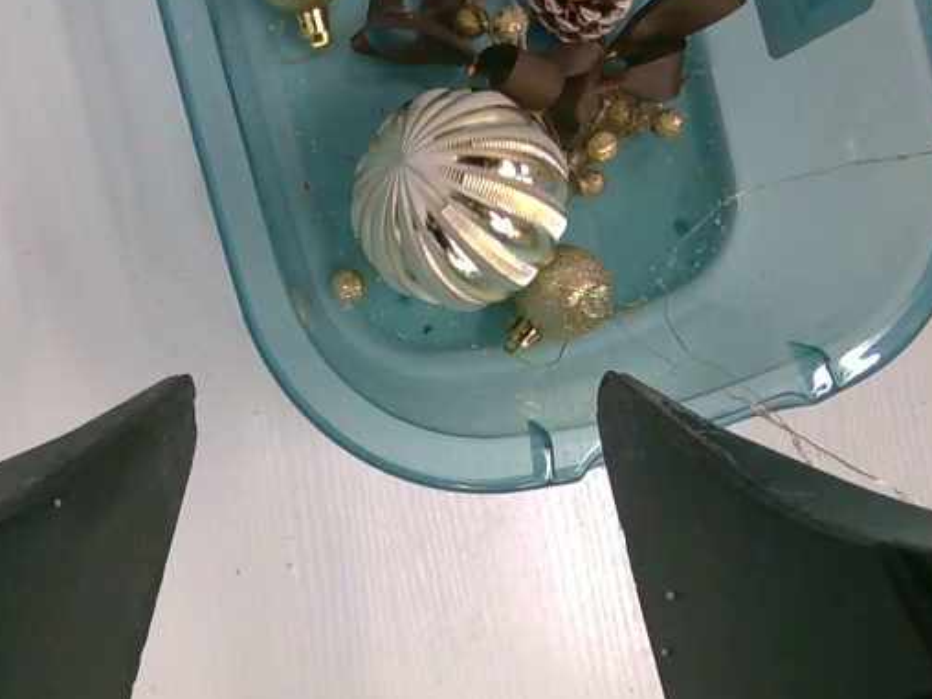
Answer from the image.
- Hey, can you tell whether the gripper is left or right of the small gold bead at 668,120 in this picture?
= left
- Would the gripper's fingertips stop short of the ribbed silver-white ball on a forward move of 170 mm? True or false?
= false
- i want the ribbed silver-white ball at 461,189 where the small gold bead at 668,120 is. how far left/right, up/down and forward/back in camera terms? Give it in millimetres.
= right by 90, up by 39, forward by 66
